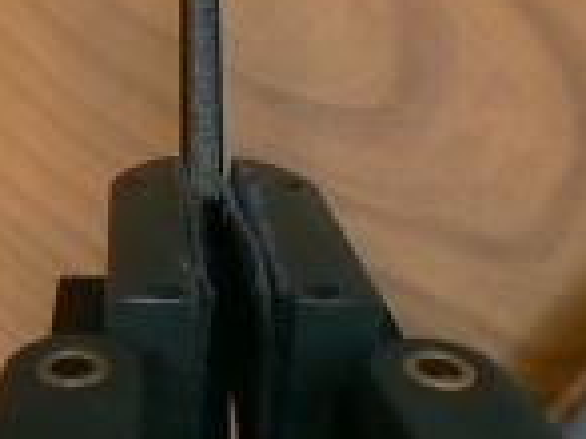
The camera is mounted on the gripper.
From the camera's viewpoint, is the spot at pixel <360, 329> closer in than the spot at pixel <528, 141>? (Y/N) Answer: Y.
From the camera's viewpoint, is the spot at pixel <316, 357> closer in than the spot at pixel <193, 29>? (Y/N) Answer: Y.
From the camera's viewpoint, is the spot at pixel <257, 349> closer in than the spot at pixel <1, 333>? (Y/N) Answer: Y.
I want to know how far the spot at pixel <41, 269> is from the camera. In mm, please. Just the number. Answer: 131
